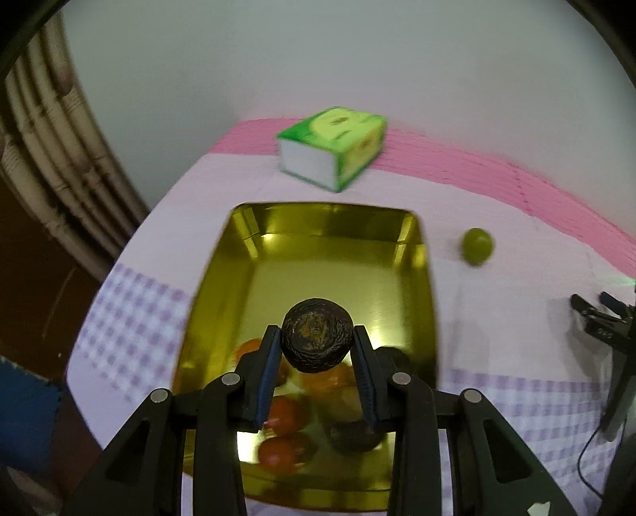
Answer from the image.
Report the depth value at the gold metal tray seen at (326, 226).
Depth: 9.4 in.

quick q: the green round fruit seen at (477, 245) farther from cam than the point at (296, 424)? (Y/N)
Y

Quick one: depth of the green tissue pack seen at (332, 146)?
Its depth is about 9.8 in.

Roughly how far is the gold metal tray seen at (326, 226) from the green round fruit seen at (477, 245) in the actual scene?
6.2 in

At what distance from the camera does the point at (344, 170) appear?
10.7 in.

Less than 14 in from the camera: is that where the point at (113, 297) is? (Y/N)
Y

Given 5 in, is the point at (200, 231) nearer the camera than that? (Y/N)
N

